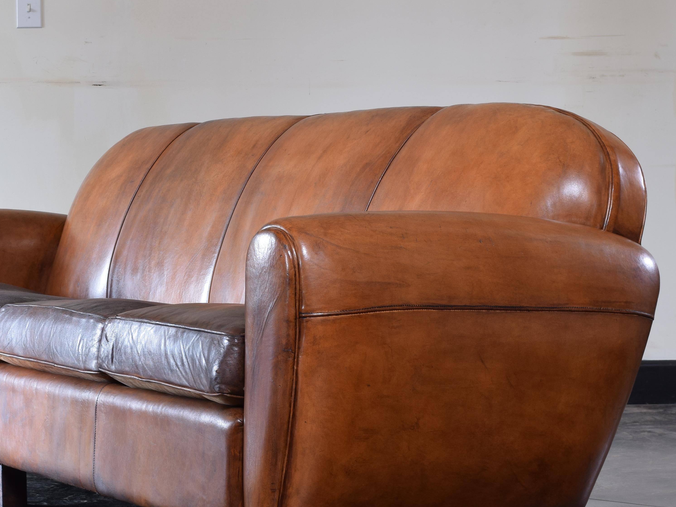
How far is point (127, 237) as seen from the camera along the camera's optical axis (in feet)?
9.62

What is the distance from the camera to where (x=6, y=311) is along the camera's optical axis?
228 centimetres

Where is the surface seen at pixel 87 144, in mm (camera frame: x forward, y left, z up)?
(3755, 795, 345)

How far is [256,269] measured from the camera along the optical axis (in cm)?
170

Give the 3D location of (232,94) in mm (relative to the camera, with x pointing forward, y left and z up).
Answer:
(3816, 337, 509)

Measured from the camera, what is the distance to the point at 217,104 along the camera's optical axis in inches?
150

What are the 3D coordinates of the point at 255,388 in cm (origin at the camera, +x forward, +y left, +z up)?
(173, 12, -19)

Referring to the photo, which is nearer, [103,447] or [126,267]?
[103,447]

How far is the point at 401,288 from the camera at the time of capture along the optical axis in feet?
5.67

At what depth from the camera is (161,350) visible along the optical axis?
1876 mm

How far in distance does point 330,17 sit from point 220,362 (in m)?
2.28

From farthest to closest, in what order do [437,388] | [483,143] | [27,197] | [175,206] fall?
[27,197], [175,206], [483,143], [437,388]

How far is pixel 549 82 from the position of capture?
3.93 metres

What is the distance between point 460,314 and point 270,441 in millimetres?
333

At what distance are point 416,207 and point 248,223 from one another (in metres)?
0.51

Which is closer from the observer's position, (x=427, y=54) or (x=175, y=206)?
(x=175, y=206)

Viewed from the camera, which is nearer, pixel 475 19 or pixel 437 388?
pixel 437 388

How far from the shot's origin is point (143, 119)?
12.4 feet

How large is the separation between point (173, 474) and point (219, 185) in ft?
3.27

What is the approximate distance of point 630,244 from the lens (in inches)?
78.8

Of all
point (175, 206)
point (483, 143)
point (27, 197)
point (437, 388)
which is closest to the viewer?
point (437, 388)

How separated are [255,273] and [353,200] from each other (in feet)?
2.30

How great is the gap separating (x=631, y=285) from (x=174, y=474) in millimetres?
781
